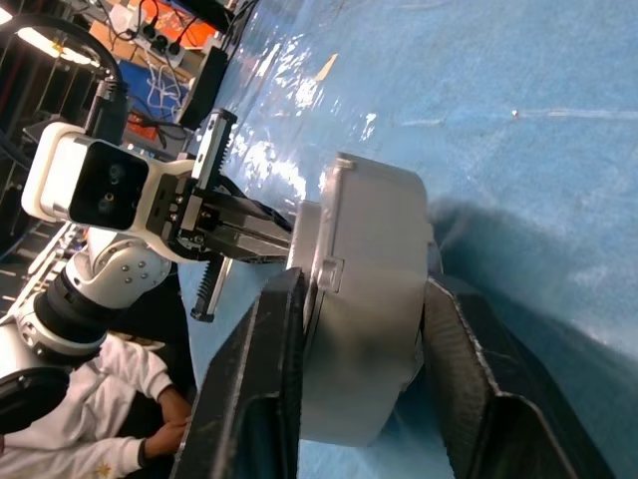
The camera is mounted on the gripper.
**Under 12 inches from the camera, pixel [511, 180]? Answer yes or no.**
yes

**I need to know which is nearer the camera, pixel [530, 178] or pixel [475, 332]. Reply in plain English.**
The nearer one is pixel [475, 332].

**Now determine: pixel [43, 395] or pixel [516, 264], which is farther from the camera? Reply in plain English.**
Pixel [43, 395] is the farther one.

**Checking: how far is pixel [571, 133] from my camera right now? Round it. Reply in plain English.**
5 inches.

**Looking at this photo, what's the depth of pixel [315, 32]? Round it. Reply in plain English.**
The camera is 15 inches from pixel [315, 32].

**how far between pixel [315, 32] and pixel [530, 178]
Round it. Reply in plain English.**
Somewhere around 13 inches.

